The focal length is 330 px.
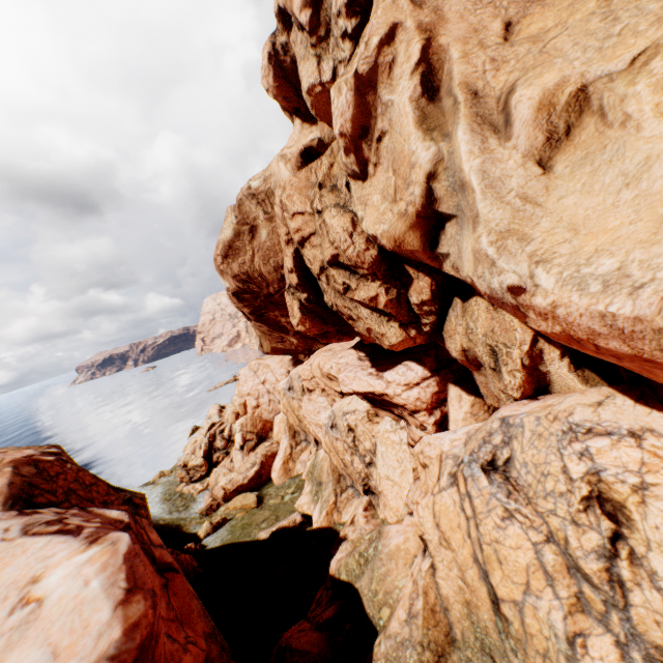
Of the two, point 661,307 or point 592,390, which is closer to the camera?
point 661,307

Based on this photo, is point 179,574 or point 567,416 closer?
point 567,416

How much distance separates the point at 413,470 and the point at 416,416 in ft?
9.49

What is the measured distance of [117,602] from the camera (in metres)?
7.63

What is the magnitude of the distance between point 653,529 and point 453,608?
5.65 metres

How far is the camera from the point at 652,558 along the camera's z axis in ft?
19.5

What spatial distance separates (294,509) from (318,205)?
77.1ft

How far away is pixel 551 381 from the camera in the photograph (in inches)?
379

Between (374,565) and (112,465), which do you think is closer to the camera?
(374,565)

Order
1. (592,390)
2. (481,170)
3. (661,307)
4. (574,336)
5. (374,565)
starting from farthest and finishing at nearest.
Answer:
(374,565) → (592,390) → (481,170) → (574,336) → (661,307)

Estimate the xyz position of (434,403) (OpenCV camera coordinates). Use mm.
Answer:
(5014, 3502, 16125)

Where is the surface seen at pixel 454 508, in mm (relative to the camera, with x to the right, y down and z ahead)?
(3428, 4933, 9258)

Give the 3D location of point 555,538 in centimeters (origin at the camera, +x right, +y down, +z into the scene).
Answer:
(457, 421, 675)

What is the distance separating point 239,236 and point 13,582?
2190 centimetres

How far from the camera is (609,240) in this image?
15.9ft

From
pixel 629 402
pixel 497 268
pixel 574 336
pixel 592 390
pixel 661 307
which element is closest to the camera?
pixel 661 307

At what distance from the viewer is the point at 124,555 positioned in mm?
8719

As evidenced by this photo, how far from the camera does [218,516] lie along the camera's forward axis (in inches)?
1091

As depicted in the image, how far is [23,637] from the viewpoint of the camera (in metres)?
7.04

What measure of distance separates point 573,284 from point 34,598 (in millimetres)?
12771

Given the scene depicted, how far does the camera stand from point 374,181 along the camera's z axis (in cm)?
999

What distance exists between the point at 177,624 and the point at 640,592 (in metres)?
12.2

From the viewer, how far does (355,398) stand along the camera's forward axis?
2173 cm
